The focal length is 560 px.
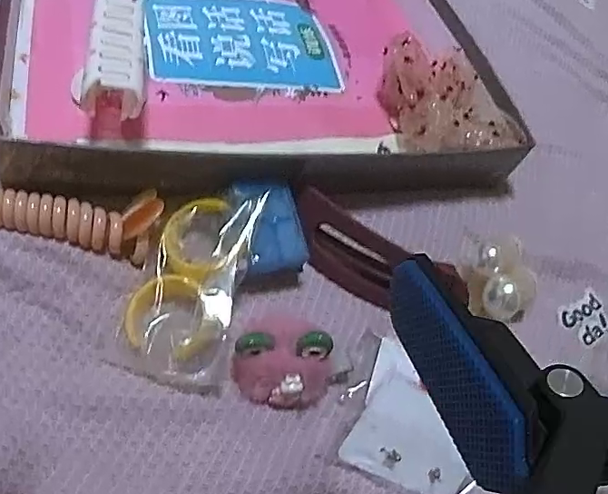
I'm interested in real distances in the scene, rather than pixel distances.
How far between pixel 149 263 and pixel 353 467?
125 millimetres

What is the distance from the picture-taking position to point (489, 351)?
0.09m

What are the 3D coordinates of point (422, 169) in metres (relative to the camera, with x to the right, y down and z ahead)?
(0.065, -0.039, 0.298)

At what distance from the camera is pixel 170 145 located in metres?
0.27

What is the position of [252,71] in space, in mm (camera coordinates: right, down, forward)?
(-29, -104, 319)

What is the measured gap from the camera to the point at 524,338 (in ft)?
0.99

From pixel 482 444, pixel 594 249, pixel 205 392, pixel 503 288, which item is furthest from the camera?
pixel 594 249

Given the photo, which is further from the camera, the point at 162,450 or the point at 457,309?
the point at 162,450

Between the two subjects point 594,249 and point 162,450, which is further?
point 594,249

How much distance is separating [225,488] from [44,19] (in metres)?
0.27

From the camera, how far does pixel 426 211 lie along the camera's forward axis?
1.039 feet

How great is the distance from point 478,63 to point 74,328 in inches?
12.15

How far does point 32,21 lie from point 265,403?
9.64 inches

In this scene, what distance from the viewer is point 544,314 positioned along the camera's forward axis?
1.042 ft

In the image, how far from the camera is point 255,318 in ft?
0.81

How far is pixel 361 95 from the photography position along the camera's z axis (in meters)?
0.35

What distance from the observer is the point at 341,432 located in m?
0.23

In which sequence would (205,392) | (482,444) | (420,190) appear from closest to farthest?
(482,444), (205,392), (420,190)

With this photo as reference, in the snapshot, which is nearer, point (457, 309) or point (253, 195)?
point (457, 309)

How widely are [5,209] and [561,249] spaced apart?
1.079 ft

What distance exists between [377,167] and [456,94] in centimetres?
10.5

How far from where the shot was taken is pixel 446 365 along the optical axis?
0.10 metres

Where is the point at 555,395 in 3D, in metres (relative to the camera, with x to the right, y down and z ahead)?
(0.041, 0.025, 0.082)
